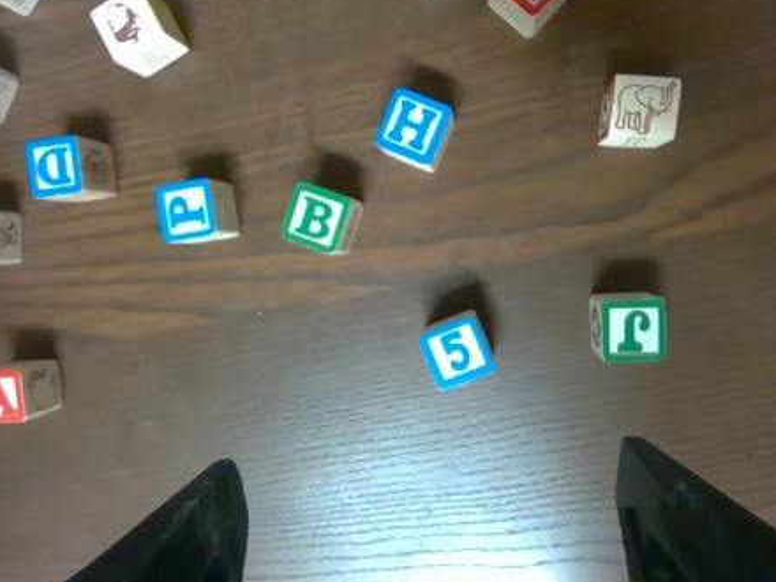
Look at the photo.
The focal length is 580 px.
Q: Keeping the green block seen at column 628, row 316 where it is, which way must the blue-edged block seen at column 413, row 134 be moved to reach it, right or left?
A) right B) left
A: A
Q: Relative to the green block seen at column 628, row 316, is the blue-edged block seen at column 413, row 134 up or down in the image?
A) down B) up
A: B
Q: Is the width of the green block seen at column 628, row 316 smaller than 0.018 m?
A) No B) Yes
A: A
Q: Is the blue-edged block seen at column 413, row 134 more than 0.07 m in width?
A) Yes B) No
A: B
